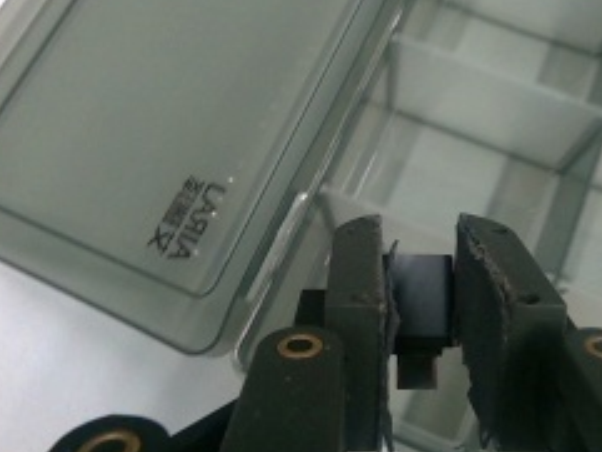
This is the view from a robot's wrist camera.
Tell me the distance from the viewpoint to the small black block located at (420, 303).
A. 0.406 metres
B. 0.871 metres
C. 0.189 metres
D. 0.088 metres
D

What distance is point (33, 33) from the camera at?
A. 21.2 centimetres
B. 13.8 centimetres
A

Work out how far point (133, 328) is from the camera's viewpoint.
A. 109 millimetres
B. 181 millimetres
B

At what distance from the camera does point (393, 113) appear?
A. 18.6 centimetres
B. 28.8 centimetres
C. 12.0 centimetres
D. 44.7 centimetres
A

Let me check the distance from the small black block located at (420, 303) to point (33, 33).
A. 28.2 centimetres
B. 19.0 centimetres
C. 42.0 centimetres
B

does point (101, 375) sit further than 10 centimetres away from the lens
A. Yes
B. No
A

